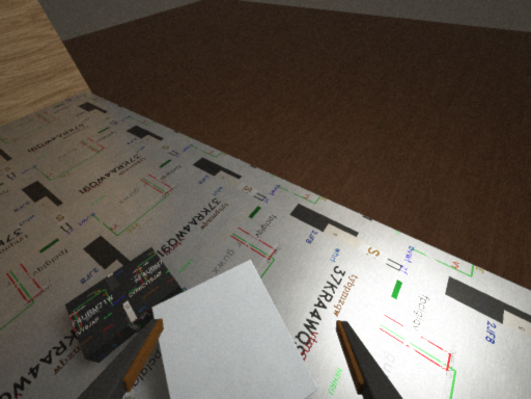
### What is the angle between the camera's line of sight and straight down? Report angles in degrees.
Around 41°

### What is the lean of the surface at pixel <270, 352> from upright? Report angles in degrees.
Around 90°

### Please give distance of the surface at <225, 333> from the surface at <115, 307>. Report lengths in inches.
Around 5 in

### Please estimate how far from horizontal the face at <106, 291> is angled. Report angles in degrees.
Around 0°

